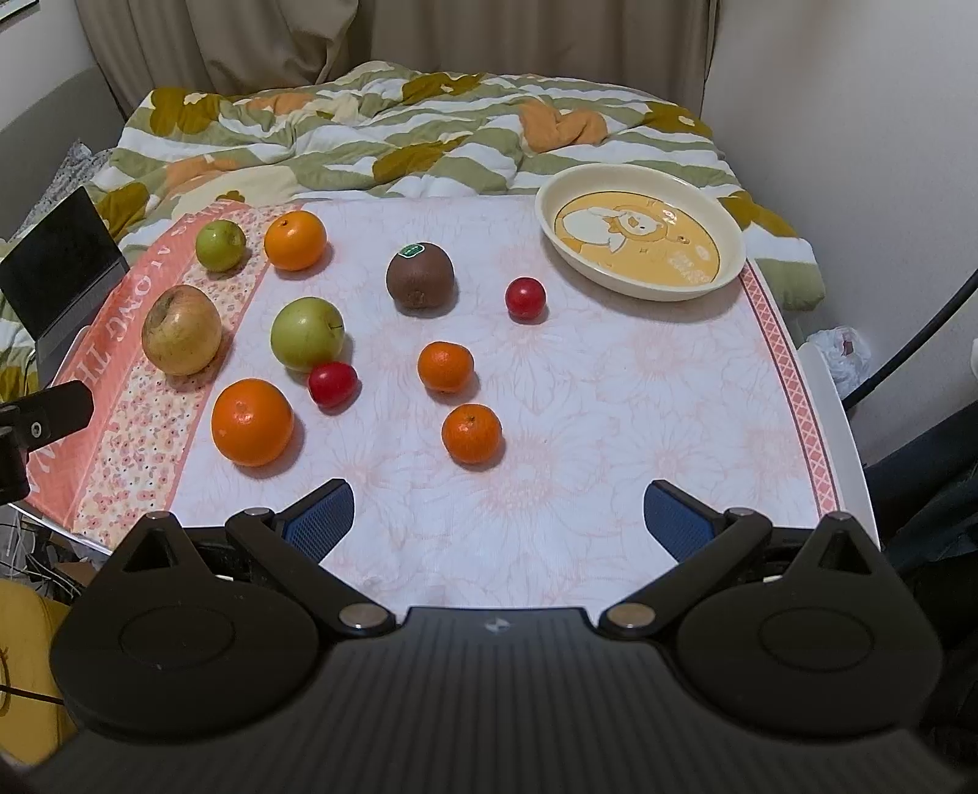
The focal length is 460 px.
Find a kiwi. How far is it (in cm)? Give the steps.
Location: (419, 271)
Edges: (386, 278), (454, 273)
Size in the image = sqrt((454 - 386)**2 + (278 - 273)**2) = 68 px
Actual size ~ 5.2 cm
Distance from the camera = focal length * actual size / size in the image = 460 * 5.2 / 68 = 35.2 cm
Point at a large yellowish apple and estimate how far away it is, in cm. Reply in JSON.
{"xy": [181, 326], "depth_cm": 28.0}
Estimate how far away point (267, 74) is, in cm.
110.9
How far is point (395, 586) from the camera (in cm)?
23.6
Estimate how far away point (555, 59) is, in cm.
122.8
